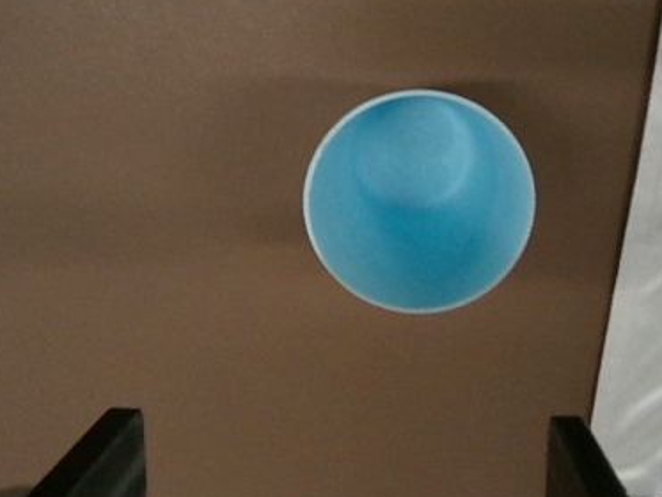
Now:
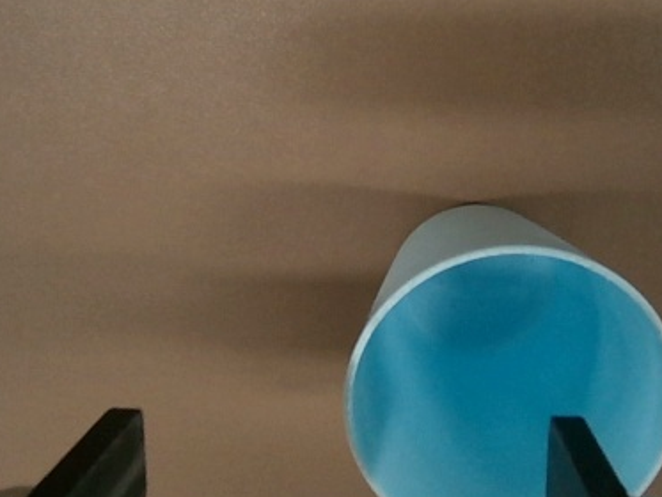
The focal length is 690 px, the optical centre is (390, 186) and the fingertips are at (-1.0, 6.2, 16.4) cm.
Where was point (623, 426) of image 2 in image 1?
[506, 227]
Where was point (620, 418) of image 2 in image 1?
[505, 224]
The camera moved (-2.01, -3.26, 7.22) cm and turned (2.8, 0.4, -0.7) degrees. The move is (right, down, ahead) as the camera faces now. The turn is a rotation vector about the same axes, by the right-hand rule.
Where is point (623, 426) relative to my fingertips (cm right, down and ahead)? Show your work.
Match in image 1: (506, 227)
Lens distortion: small
With the camera's turn undone = (506, 227) rotated by (-2.8, -0.4, 0.7) degrees = (501, 262)
Parallax in y = 262 - 426 = -164 px
Pixels from centre = 262 - 186 = 76 px
Depth = (focal length * move down - pixels from centre * move ahead) / parallax = (690 * (-3.26) - 76 * 7.22) / (-164) = (-2249.4 - 548.72) / (-164) = -2798.12 / (-164) = 17.1 cm
Right of the camera = (x - centre x) * depth / focal length = (623 - 390) * 17.1 / 690 = 5.8 cm
Down from the camera = (y - centre y) * depth / focal length = (426 - 186) * 17.1 / 690 = 5.9 cm
From the fingertips = (right, down, depth) - fingertips = (5.8, 5.9, 17.1) - (-1.0, 6.2, 16.4) = (6.8, -0.3, 0.7) cm
Would the fingertips close on that exact spot? no
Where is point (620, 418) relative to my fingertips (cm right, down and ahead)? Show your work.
Match in image 1: (505, 224)
Lens distortion: small
With the camera's turn undone = (505, 224) rotated by (-2.8, -0.4, 0.7) degrees = (500, 259)
Parallax in y = 259 - 418 = -159 px
Pixels from centre = 259 - 186 = 73 px
Depth = (focal length * move down - pixels from centre * move ahead) / parallax = (690 * (-3.26) - 73 * 7.22) / (-159) = (-2249.4 - 527.06) / (-159) = -2776.46 / (-159) = 17.5 cm
Right of the camera = (x - centre x) * depth / focal length = (620 - 390) * 17.5 / 690 = 5.8 cm
Down from the camera = (y - centre y) * depth / focal length = (418 - 186) * 17.5 / 690 = 5.9 cm
From the fingertips = (right, down, depth) - fingertips = (5.8, 5.9, 17.5) - (-1.0, 6.2, 16.4) = (6.8, -0.3, 1.1) cm
Would the fingertips close on that exact spot? no
